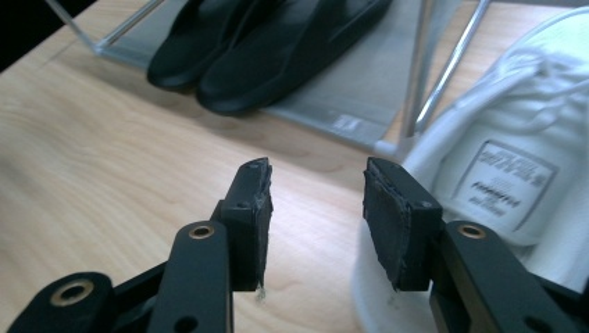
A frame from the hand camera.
which farther point (204, 172) vs point (140, 40): point (140, 40)
sensor-to-point (238, 283) distance (cm): 8
deeper of point (89, 93) and point (311, 88): point (89, 93)
